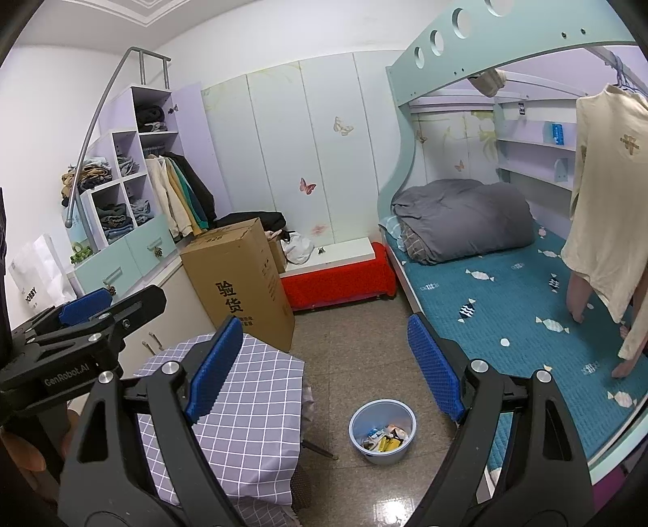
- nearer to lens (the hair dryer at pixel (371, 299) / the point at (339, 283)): Not in frame
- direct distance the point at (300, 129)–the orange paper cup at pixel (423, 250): Not visible
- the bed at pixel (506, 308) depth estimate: 0.8m
